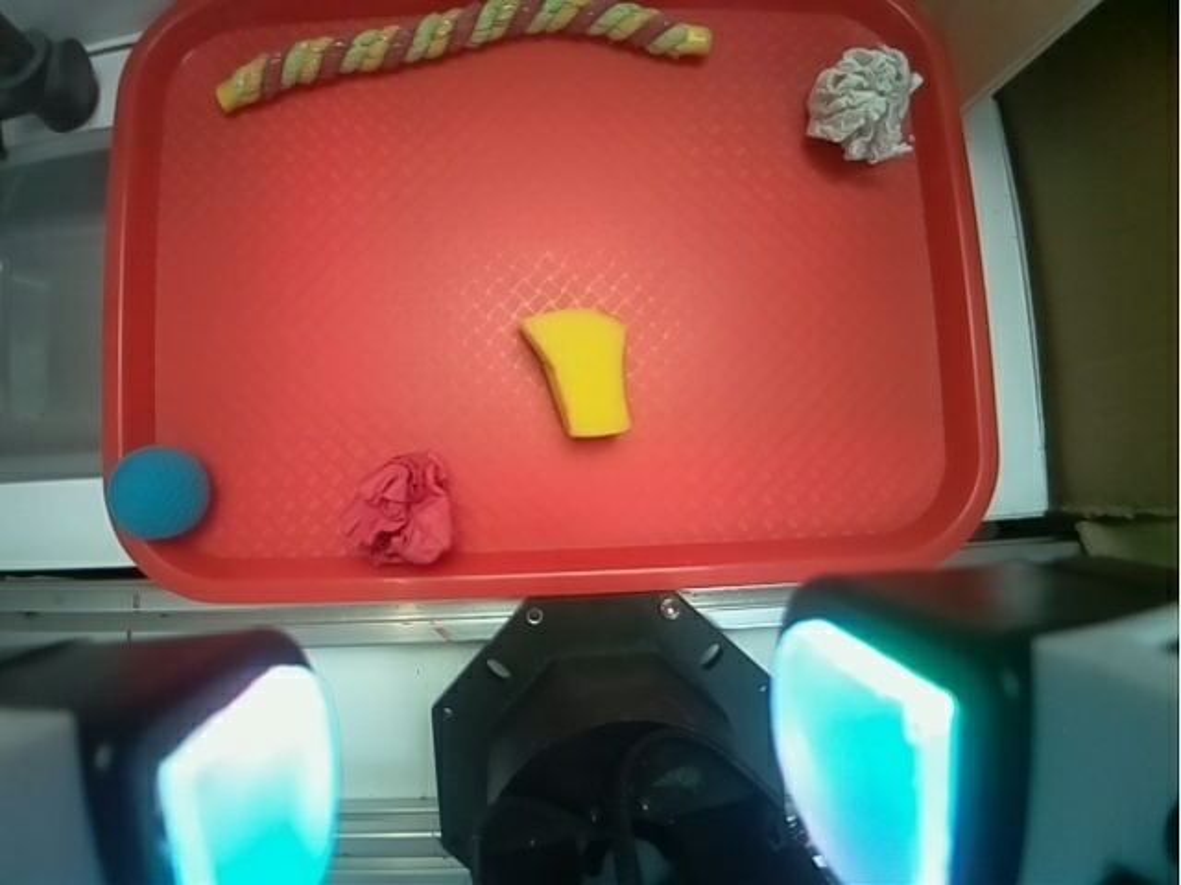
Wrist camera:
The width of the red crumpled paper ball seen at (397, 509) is 46mm.
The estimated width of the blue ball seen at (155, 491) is 41mm.
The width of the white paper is 45mm.
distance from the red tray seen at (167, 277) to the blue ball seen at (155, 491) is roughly 108mm
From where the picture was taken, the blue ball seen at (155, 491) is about 252mm away.
